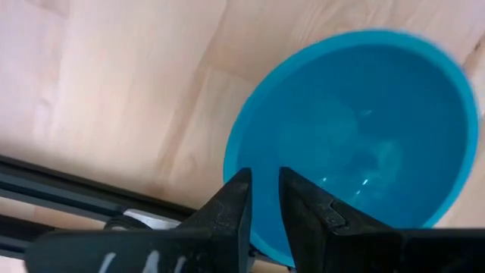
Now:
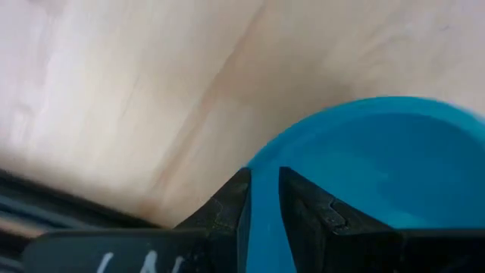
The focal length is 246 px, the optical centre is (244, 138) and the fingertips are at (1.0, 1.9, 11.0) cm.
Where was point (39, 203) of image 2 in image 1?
[62, 187]
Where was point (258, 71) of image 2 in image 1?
[235, 53]
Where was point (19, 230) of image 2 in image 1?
[42, 212]
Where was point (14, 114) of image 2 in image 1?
[36, 110]
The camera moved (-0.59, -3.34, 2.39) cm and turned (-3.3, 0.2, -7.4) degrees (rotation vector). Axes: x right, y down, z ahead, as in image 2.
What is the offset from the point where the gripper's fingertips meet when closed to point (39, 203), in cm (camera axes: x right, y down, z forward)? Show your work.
Match in image 1: (62, 187)
Lens distortion: small
Without the rotation = (62, 187) rotated by (3.3, -0.2, 7.4) degrees = (58, 149)
Disparity in y = 149 − 203 = -54 px
Pixels from centre = 149 − 138 = 11 px
Depth = (focal length × move down − pixels from centre × move ahead) / disparity = (246 × (-3.34) − 11 × 2.39) / (-54) = (-821.64 − 26.29) / (-54) = -847.93 / (-54) = 15.7 cm
Right of the camera ≈ -13.3 cm
Down from the camera ≈ 4.2 cm
Offset = (right, down, depth) − fingertips = (-13.3, 4.2, 15.7) − (1.0, 1.9, 11.0) = (-14.3, 2.3, 4.7) cm
Between the fingers? no
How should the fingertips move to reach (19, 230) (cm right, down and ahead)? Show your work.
Match in image 1: (42, 212)
Lens distortion: small
Without the rotation = (42, 212) rotated by (3.3, -0.2, 7.4) degrees = (36, 171)
Disparity in y = 171 − 230 = -59 px
Pixels from centre = 171 − 138 = 33 px
Depth = (focal length × move down − pixels from centre × move ahead) / disparity = (246 × (-3.34) − 33 × 2.39) / (-59) = (-821.64 − 78.87) / (-59) = -900.51 / (-59) = 15.3 cm
Right of the camera ≈ -14.2 cm
Down from the camera ≈ 5.8 cm
Offset = (right, down, depth) − fingertips = (-14.2, 5.8, 15.3) − (1.0, 1.9, 11.0) = (-15.2, 3.9, 4.3) cm
Between the fingers? no
